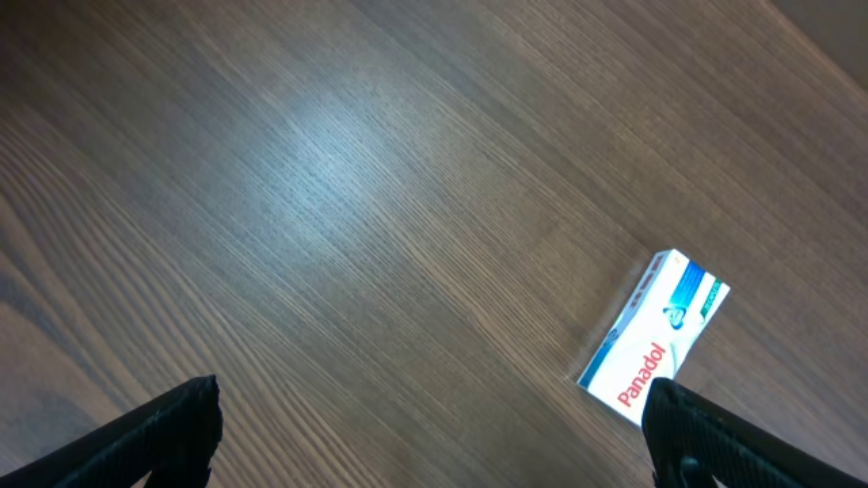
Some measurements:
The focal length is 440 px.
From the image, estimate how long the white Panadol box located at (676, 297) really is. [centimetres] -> 12 cm
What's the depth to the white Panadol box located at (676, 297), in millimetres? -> 309 mm
